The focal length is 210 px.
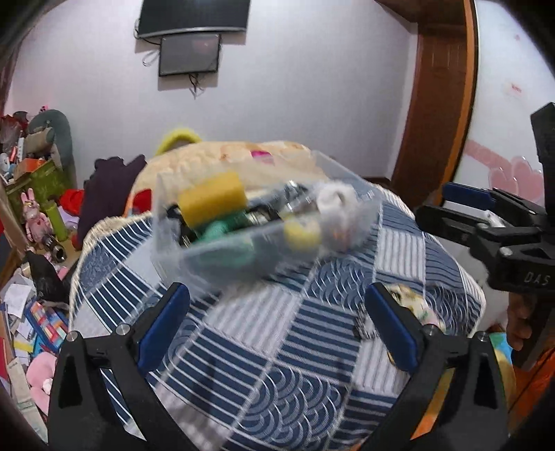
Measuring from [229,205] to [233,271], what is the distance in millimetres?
62

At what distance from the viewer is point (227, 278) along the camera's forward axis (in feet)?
0.648

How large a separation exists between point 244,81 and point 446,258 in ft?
4.983

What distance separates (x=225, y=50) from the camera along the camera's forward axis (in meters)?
1.042

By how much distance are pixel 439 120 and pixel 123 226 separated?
2.326 meters

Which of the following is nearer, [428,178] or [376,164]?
[428,178]

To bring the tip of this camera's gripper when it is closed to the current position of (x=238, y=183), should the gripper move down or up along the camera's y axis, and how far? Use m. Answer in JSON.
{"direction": "up", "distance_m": 0.074}

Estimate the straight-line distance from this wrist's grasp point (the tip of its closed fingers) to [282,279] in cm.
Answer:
9.7

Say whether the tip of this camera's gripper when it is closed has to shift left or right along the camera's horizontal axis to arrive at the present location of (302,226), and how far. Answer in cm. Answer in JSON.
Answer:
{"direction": "right", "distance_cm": 2.3}

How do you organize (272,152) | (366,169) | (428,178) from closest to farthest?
1. (272,152)
2. (428,178)
3. (366,169)

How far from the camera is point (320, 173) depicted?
345 millimetres

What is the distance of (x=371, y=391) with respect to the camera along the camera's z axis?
12.7 centimetres

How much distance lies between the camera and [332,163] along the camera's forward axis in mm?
311

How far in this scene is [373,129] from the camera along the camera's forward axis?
6.028 ft

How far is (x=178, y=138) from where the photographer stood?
1284 mm

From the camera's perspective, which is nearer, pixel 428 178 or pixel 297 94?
pixel 297 94

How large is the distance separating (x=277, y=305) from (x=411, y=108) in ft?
7.996

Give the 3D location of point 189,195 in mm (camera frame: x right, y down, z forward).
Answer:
(-83, -28, 188)

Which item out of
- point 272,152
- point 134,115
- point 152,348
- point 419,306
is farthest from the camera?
point 134,115

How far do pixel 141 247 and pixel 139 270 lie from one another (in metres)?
0.043

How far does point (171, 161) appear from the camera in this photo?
665 mm

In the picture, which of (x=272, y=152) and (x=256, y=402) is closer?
(x=256, y=402)

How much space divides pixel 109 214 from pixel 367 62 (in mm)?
2129

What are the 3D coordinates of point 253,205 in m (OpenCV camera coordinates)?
(-0.029, -0.023, 0.253)

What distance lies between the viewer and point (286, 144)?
2.950ft

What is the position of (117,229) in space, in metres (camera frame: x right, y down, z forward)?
(-0.249, 0.008, 0.263)

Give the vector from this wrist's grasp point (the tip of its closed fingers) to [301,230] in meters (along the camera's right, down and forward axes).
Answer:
(0.022, -0.029, 0.067)
